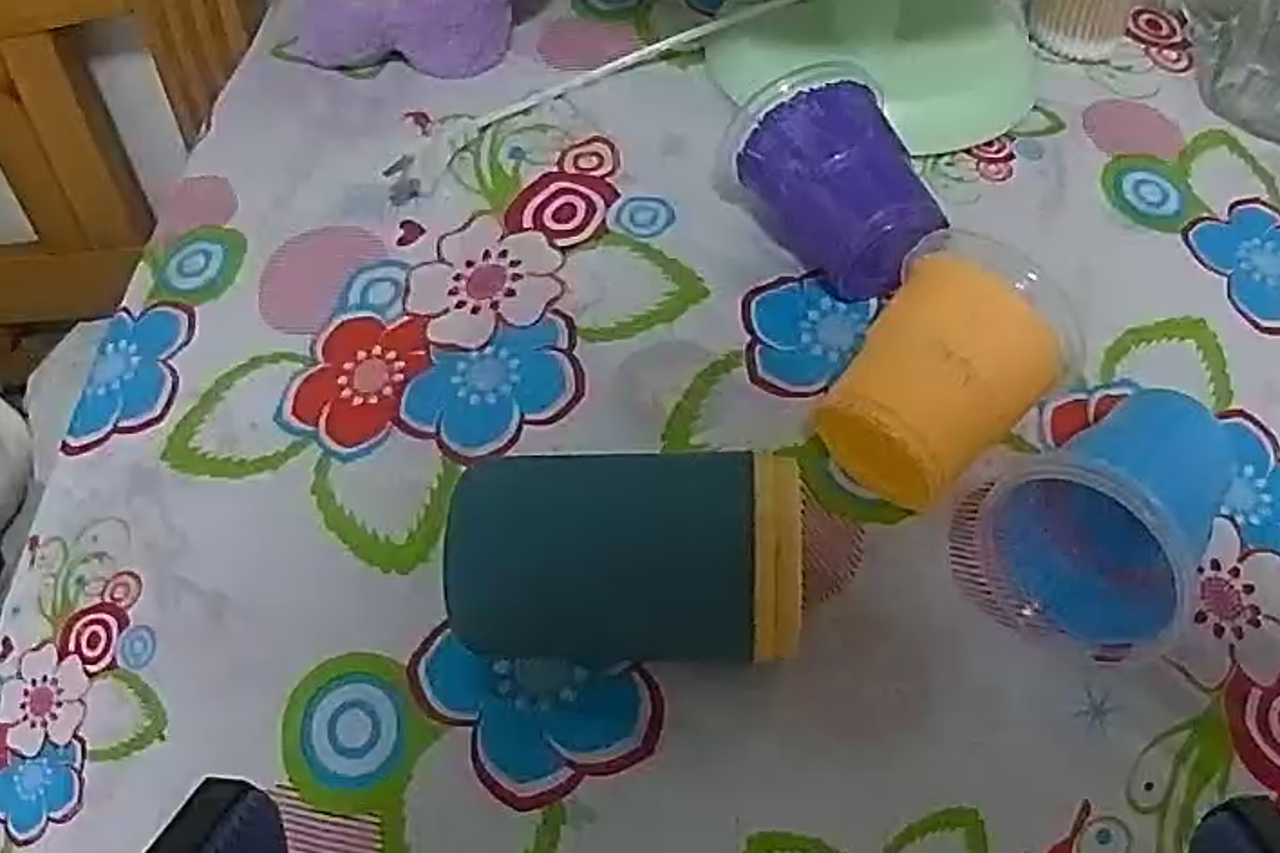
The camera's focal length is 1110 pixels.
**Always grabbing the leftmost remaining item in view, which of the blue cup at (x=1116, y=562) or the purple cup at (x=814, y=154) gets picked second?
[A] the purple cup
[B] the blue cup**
B

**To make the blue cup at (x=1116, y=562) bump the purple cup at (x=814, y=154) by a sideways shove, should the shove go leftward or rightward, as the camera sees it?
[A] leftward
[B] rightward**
A

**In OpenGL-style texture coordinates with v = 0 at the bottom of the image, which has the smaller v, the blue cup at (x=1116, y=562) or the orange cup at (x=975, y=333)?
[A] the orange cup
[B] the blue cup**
B

